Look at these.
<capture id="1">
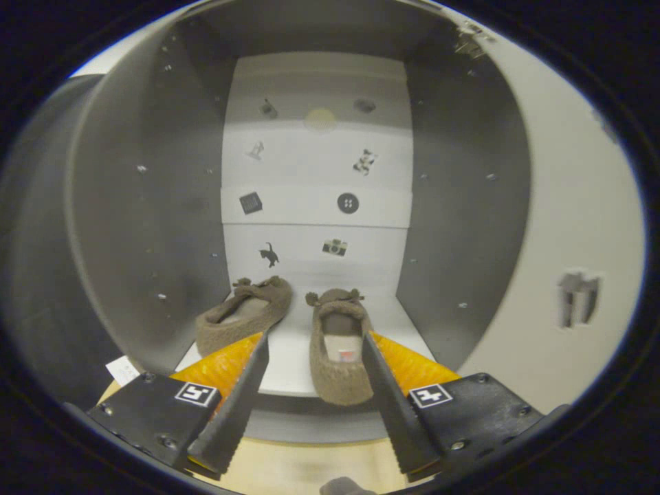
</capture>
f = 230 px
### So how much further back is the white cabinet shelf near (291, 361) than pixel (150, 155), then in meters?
0.09m.

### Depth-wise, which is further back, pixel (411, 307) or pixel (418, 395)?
Pixel (411, 307).

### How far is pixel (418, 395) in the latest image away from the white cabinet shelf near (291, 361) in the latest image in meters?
0.23m.

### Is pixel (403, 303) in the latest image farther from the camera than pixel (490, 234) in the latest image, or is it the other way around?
Pixel (403, 303) in the latest image.

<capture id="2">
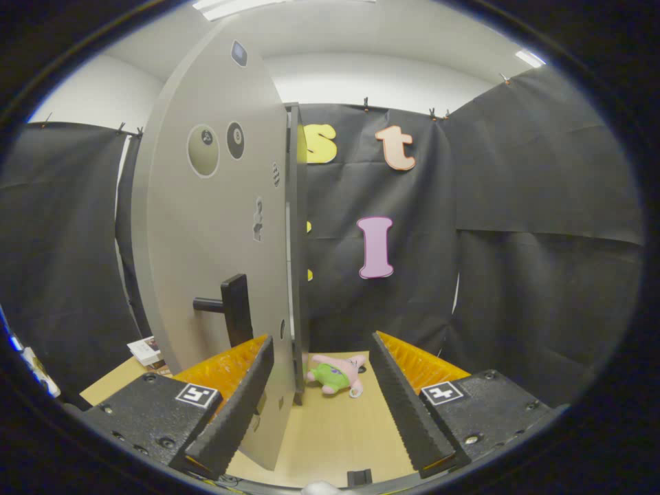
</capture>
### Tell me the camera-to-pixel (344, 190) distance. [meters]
0.90m.

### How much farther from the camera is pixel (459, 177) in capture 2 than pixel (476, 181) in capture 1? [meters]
0.67m.

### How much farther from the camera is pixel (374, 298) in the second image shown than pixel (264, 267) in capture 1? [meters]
0.53m.

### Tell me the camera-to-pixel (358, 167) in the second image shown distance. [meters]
0.90m.

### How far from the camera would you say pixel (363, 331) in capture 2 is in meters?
0.95m.

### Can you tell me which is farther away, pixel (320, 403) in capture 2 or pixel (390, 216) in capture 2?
Pixel (390, 216) in capture 2.

